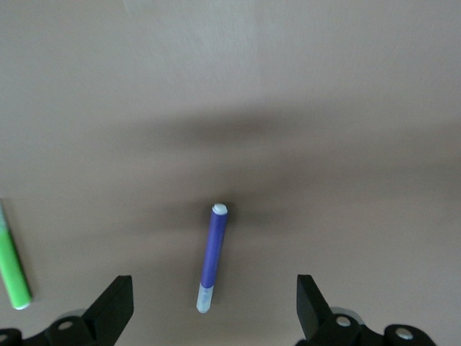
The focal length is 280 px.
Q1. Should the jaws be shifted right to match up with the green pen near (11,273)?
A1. no

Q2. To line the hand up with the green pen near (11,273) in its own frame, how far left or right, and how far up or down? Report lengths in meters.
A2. left: 0.220, then down: 0.050

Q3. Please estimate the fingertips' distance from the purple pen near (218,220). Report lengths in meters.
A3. 0.107

